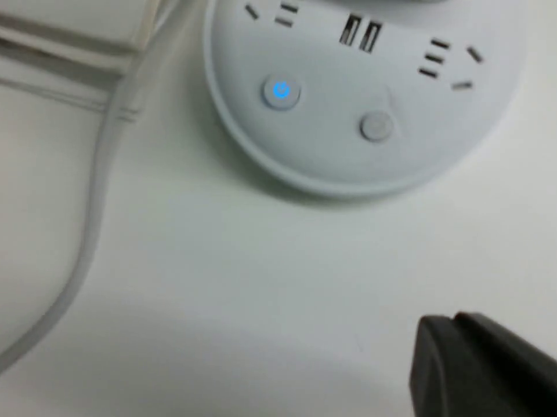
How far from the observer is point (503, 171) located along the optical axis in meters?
0.24

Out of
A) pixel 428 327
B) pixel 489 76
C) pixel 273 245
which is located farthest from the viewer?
pixel 273 245

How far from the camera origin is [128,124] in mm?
255

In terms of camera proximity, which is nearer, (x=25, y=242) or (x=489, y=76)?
(x=489, y=76)

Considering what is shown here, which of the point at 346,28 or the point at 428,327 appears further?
the point at 346,28

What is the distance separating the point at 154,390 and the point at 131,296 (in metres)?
0.04

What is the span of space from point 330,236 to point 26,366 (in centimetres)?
16.0

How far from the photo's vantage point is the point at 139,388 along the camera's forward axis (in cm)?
24.7

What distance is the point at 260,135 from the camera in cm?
22.3

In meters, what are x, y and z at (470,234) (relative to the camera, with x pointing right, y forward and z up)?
(0.087, 0.241, -0.012)

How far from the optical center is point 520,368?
3.43 inches

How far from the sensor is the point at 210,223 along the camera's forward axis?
0.25 metres

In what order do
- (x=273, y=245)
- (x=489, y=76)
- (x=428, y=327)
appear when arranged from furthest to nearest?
(x=273, y=245) > (x=489, y=76) > (x=428, y=327)

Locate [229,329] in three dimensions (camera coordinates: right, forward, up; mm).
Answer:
(-23, 246, -57)

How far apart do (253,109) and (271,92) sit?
10 millimetres

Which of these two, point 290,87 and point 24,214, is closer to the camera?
point 290,87

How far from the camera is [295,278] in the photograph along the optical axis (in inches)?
9.66

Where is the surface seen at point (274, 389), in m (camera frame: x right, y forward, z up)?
(-0.002, 0.242, -0.084)

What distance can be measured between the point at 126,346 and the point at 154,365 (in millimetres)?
16

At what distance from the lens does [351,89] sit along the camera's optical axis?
0.22 meters

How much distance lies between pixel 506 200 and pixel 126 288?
18.1 centimetres

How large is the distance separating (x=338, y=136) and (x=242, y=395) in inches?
4.99

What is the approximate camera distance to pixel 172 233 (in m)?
0.25
